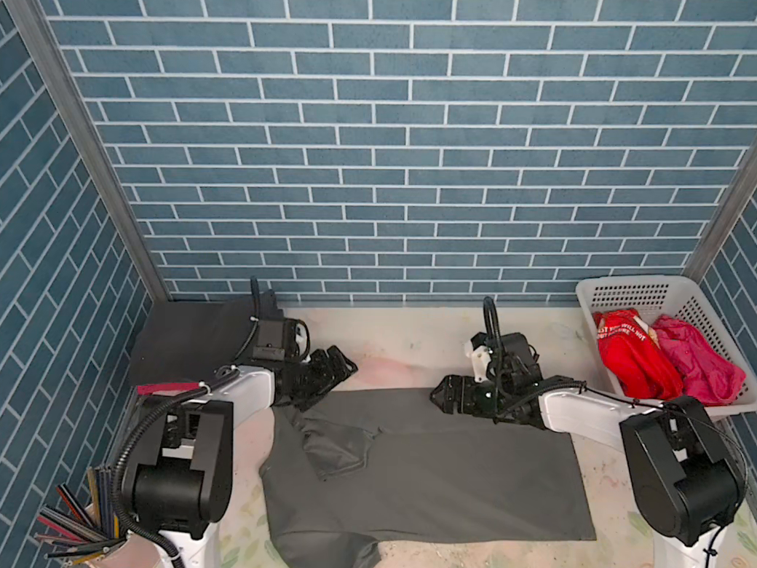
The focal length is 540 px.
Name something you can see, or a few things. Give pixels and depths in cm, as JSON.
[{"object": "cup of coloured pencils", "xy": [100, 538], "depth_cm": 80.4}]
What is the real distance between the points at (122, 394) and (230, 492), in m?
0.61
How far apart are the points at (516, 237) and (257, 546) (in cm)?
77.6
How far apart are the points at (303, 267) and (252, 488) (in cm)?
49.3
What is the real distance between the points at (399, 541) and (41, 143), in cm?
85.1
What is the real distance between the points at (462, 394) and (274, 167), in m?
0.55
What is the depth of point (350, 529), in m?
0.90
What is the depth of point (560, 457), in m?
0.99
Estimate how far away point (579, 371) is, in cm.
112.9
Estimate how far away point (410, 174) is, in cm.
101.2
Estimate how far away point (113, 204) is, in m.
1.03
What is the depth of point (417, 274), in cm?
120.7
